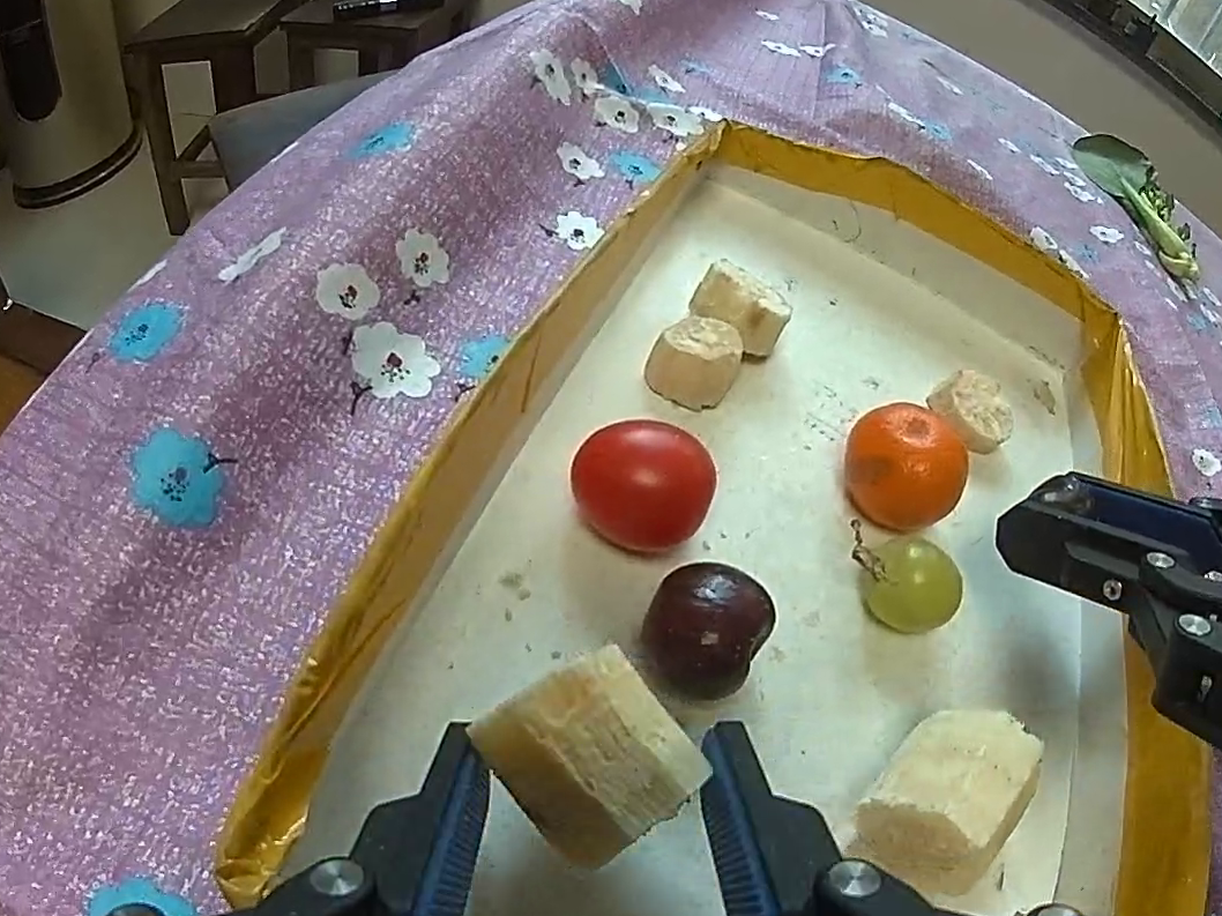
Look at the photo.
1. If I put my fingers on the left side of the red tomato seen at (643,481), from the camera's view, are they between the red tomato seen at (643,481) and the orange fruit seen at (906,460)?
no
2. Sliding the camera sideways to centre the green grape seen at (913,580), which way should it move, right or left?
right
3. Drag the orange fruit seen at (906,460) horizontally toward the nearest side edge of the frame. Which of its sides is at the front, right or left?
right
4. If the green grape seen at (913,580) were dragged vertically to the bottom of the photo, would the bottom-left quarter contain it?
no
